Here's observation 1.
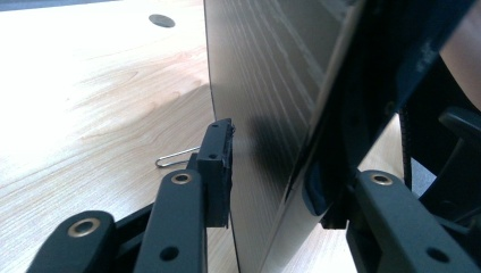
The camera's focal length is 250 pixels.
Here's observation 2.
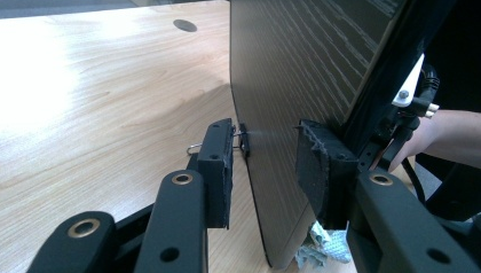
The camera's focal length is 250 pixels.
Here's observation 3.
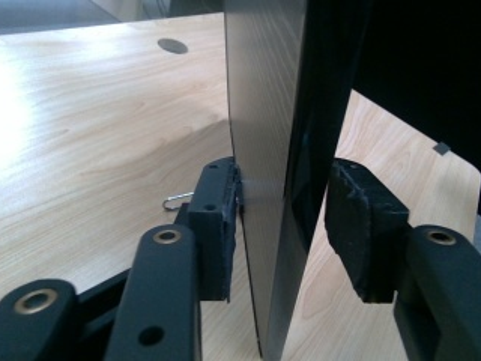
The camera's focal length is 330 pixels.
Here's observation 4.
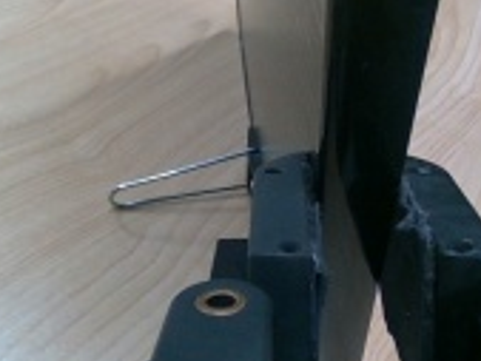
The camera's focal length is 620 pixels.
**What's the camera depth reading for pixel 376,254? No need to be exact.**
10 centimetres

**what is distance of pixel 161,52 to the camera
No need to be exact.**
38 centimetres

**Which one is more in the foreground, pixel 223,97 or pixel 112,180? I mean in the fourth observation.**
Pixel 112,180

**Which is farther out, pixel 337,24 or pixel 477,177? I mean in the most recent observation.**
Pixel 477,177

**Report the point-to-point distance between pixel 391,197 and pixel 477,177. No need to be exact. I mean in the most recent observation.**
32 centimetres

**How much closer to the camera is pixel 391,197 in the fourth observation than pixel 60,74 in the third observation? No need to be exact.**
30 centimetres

